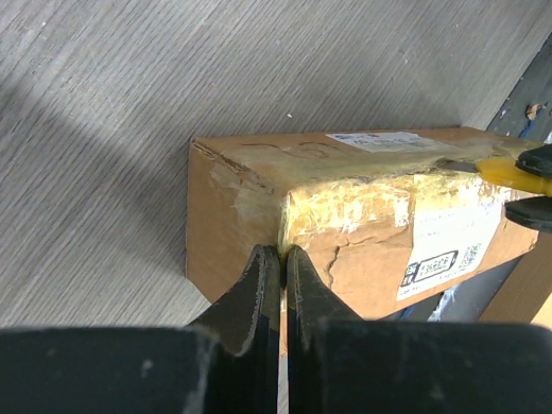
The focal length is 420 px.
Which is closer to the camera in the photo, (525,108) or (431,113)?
(431,113)

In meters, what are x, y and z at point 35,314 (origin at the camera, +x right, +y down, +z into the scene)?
(-0.097, 0.043, 0.170)

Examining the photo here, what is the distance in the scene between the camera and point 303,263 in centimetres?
12.1

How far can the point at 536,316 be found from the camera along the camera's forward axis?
46.0cm

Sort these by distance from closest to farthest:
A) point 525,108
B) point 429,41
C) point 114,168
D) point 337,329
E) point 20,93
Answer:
point 337,329
point 20,93
point 114,168
point 429,41
point 525,108

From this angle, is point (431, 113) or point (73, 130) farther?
point (431, 113)

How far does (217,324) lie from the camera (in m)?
0.080

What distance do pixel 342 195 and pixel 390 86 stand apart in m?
0.132

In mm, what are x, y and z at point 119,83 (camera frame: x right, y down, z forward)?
(-59, -46, 158)

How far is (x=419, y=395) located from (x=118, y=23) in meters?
0.159

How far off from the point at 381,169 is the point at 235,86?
0.075 meters

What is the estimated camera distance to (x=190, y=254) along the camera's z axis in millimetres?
199

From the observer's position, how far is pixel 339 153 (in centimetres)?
18.5

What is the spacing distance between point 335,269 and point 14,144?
12.2cm

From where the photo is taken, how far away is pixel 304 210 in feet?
0.450

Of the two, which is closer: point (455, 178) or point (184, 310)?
point (455, 178)

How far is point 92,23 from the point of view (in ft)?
0.477

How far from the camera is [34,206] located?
155 millimetres

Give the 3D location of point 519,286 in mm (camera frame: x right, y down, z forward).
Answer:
(290, 94, 484)

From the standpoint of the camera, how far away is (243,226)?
0.506 feet

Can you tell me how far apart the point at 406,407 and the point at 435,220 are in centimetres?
17.0

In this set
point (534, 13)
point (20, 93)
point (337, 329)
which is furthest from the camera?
point (534, 13)

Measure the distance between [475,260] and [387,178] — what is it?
0.105 m
